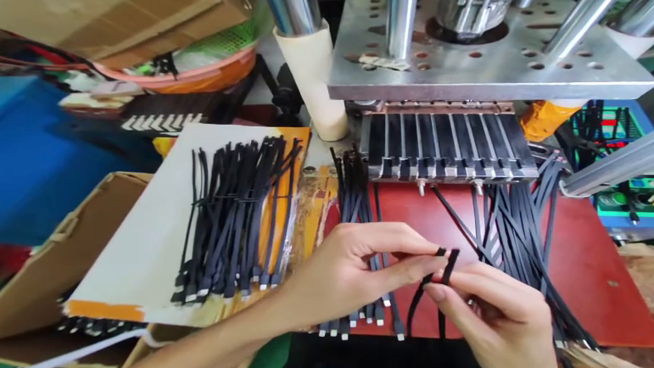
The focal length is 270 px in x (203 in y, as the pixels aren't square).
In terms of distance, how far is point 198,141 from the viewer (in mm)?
517

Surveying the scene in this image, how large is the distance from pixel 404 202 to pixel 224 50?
1.912 ft

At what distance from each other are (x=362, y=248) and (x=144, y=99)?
74.5 cm

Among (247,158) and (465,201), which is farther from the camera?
(247,158)

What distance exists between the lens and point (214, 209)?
0.41 metres

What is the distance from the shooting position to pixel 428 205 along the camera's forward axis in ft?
1.29

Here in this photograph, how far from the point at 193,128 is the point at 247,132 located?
112 millimetres

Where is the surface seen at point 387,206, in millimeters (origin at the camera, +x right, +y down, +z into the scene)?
(94, 44, 401)

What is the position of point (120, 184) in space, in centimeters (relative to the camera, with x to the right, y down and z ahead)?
(-50.8, -0.5, 74.6)

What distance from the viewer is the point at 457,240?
356 millimetres

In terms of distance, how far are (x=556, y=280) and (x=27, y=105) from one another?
111.7cm

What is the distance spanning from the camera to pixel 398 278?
190 millimetres

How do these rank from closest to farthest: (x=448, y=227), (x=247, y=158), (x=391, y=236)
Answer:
1. (x=391, y=236)
2. (x=448, y=227)
3. (x=247, y=158)

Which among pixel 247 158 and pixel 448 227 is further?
pixel 247 158

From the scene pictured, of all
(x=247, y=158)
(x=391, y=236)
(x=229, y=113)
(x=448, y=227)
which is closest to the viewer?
(x=391, y=236)

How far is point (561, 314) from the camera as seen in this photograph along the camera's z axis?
294 mm

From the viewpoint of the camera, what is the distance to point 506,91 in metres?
0.20

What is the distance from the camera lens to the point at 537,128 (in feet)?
1.23

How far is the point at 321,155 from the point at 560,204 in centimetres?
38.8

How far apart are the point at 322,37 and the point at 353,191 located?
276 mm

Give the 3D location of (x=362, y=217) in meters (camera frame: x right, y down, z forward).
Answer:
(0.055, 0.064, 0.398)

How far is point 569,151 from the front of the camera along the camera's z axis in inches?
17.03
